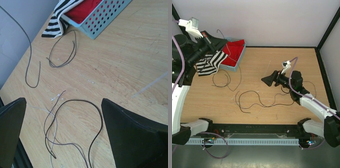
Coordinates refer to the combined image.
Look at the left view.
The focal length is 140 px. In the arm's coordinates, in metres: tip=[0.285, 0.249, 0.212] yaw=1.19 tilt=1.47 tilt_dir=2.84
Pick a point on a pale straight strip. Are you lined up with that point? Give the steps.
Pale straight strip: pixel (158, 80)
Spot straight below the gripper: (126, 134)
Gap right in the picture ≈ 0.086 m
Gap up in the picture ≈ 0.094 m
Picture right, in the arm's axes = (cos(yaw), sin(yaw)) = (cos(1.19), sin(1.19)) = (0.372, 0.928)
Picture up, in the arm's axes = (-sin(yaw), cos(yaw)) = (-0.928, 0.372)
Move = gap right * picture right + gap up * picture up = 0.086 * (0.372, 0.928) + 0.094 * (-0.928, 0.372) = (-0.055, 0.115) m
Target = tip + move = (0.285, 0.249) + (-0.055, 0.115) = (0.230, 0.364) m
Length of the move = sqrt((-0.055)^2 + 0.115^2) = 0.127 m
Lined up (within 0.02 m)? 0.127 >= 0.02, so no
